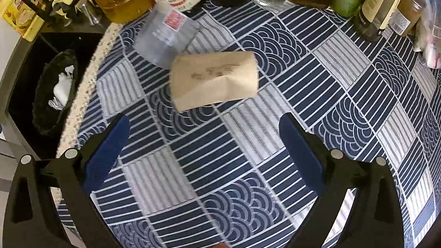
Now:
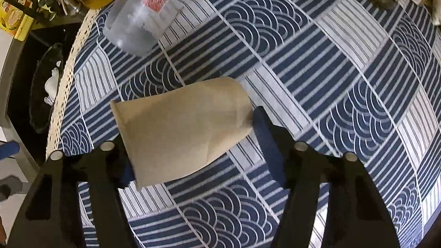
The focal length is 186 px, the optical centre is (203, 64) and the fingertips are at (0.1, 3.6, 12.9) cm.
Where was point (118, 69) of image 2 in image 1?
[146, 80]
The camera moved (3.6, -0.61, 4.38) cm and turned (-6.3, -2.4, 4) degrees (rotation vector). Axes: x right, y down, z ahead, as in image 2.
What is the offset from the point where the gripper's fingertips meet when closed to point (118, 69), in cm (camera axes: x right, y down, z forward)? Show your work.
Same point in image 1: (146, 80)
Lens distortion: too large to triangulate
Depth by eye: about 21.5 cm
Right of the camera: about -10.5 cm
Down from the camera: about 0.7 cm
Offset = (right, down, depth) - fingertips = (-10.5, 0.7, 21.5) - (0.1, 3.6, 12.9) = (-10.6, -2.9, 8.6) cm
Between the fingers? no
